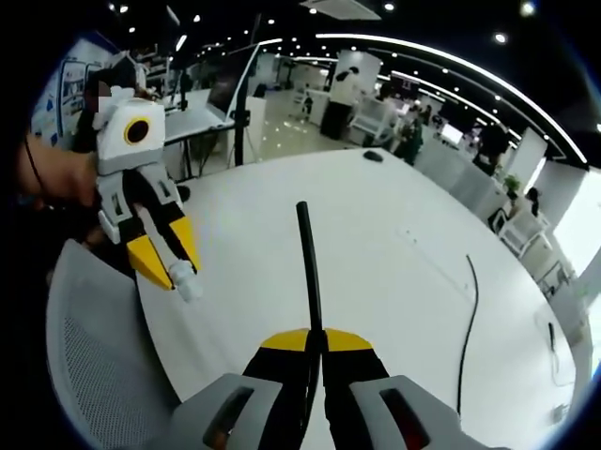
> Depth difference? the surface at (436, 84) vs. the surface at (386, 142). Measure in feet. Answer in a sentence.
The surface at (436, 84) sits 2.9 feet further back.
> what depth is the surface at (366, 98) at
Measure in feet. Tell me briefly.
Roughly 7.4 feet.
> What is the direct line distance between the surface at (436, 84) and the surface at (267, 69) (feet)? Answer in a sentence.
It comes to 14.9 feet.
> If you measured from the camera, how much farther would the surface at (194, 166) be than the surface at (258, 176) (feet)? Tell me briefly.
by 4.4 feet
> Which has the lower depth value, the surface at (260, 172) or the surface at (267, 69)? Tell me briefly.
Going with the surface at (260, 172).
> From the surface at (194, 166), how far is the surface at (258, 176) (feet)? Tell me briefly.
Straight line: 6.1 feet.
